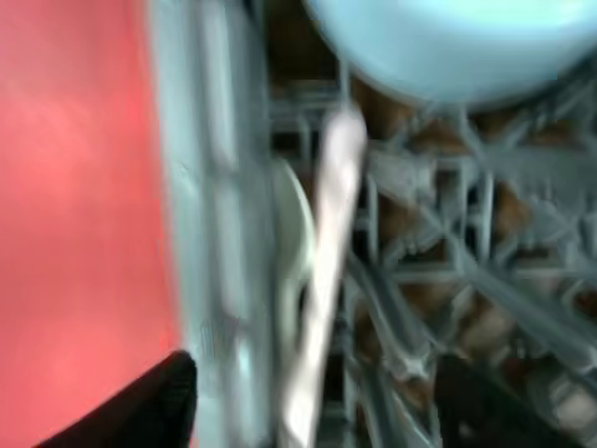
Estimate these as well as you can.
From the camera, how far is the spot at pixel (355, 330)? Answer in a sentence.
The camera is 195 mm from the spot at pixel (355, 330).
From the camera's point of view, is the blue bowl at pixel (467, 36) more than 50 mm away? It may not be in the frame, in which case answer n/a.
yep
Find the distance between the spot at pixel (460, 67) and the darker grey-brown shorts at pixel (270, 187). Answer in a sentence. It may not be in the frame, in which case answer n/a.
n/a
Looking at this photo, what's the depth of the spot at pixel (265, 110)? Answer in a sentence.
The camera is 168 mm from the spot at pixel (265, 110).
